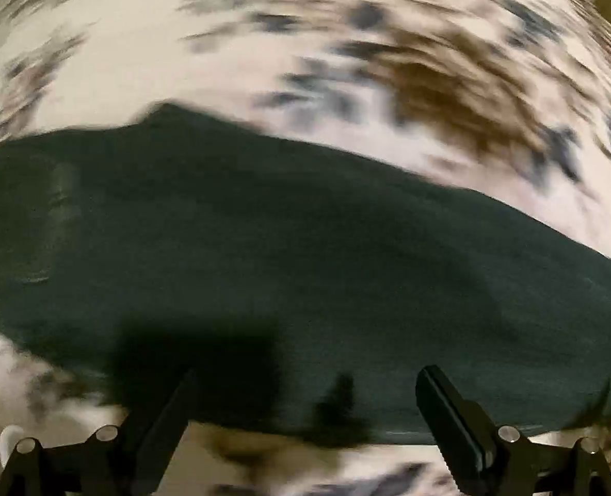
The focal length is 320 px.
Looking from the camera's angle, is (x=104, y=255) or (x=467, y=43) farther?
(x=467, y=43)

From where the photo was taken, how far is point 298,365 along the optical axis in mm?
157

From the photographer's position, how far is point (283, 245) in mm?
163

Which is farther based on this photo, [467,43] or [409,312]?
[467,43]

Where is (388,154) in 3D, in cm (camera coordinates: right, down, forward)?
(4.7, -5.4, 17.1)

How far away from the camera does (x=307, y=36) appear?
0.195 meters

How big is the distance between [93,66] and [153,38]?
0.062m

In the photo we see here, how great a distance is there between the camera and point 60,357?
0.499 ft

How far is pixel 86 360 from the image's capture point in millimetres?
152

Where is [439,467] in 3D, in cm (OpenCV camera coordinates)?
(8.5, 13.4, 14.8)

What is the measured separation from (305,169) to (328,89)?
0.205 feet

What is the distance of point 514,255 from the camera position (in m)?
0.158

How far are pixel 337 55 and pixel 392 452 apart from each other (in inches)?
10.18

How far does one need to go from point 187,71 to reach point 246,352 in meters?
0.194

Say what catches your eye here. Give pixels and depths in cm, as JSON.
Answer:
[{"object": "floral blanket", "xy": [252, 50], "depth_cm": 19.2}]

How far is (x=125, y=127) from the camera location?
0.181 meters

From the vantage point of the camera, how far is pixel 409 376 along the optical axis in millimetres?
155
